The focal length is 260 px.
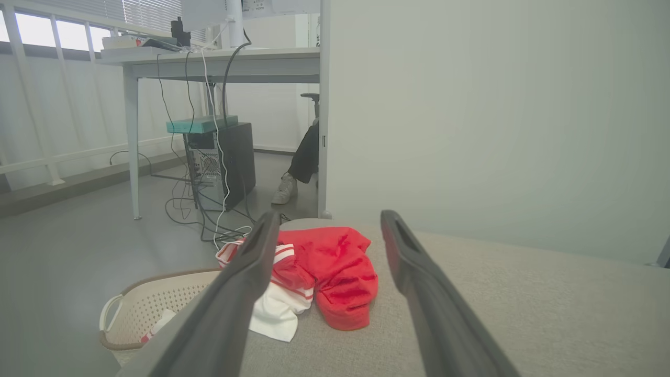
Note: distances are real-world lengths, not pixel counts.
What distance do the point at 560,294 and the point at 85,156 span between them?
8.842ft

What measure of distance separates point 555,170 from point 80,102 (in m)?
2.71

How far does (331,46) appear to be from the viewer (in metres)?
0.73

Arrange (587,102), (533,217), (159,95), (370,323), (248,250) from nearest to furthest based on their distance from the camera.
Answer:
1. (248,250)
2. (370,323)
3. (587,102)
4. (533,217)
5. (159,95)

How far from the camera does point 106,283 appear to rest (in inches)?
37.54

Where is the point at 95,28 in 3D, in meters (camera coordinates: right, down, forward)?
(-1.748, -1.268, 1.764)

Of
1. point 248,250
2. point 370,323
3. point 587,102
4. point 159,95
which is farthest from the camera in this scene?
point 159,95

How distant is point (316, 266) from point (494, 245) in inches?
13.60

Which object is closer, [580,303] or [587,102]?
[580,303]

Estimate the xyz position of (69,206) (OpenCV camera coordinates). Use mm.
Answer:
(-1714, 33, 1589)

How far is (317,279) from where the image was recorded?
0.31 m

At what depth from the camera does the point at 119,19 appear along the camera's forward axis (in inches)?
77.08

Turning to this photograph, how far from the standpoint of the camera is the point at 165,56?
2.988 ft

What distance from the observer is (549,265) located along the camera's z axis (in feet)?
1.31

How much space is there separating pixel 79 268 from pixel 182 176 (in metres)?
1.26

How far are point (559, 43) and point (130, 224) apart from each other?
189.8 cm

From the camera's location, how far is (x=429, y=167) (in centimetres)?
76.1

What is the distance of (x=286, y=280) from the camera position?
30.9cm

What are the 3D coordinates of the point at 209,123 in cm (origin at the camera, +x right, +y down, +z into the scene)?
(-59.8, -36.9, 122.2)

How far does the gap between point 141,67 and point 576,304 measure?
5.055 feet

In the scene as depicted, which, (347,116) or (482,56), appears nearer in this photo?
(482,56)

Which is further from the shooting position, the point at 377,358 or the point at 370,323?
the point at 370,323

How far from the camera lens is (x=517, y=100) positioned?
0.64m
